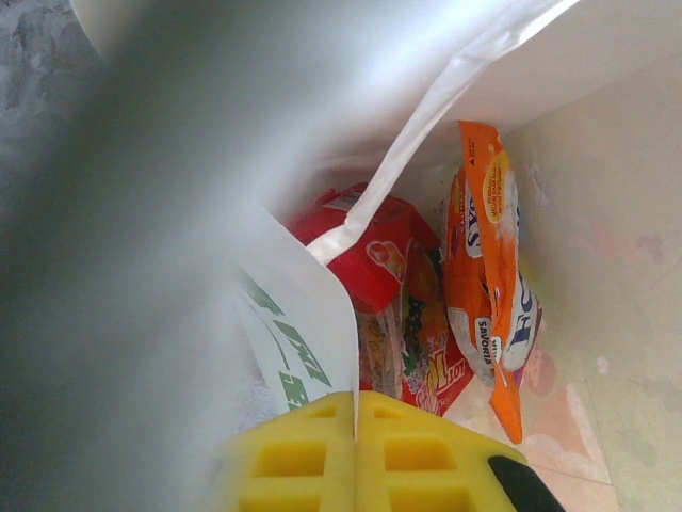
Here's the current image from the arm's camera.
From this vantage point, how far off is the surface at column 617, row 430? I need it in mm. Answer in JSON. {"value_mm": 183}
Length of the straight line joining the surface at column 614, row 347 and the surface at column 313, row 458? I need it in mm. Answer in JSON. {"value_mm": 168}
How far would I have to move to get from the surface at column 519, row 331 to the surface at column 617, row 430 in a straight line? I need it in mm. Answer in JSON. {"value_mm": 63}
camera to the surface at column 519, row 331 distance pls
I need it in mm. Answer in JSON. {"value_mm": 181}
